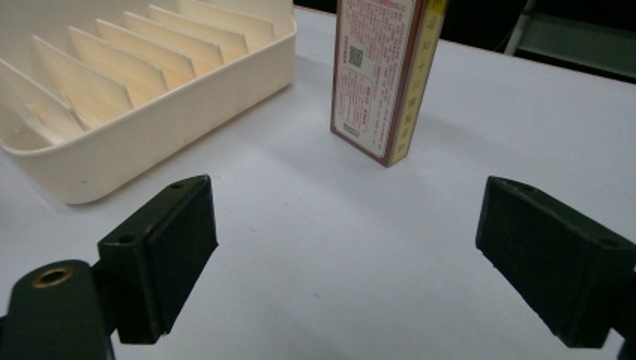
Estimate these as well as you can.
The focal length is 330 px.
closer to viewer the spot at (165, 200) vs the spot at (158, 186) ... spot at (165, 200)
the spot at (239, 342) depth from viewpoint (cm) ... 14.8
the spot at (33, 267) z-depth (cm) ... 17.3
Distance (the spot at (33, 267), the spot at (239, 342)) (cm) ... 12.2
the spot at (588, 288) vs the spot at (374, 174) farther ... spot at (374, 174)
depth at the spot at (120, 213) (cm) ... 20.0
Distance (the spot at (165, 200), the spot at (374, 174)) (cm) ... 16.6
range the spot at (158, 186) to the spot at (120, 213) (cm) ... 2.8
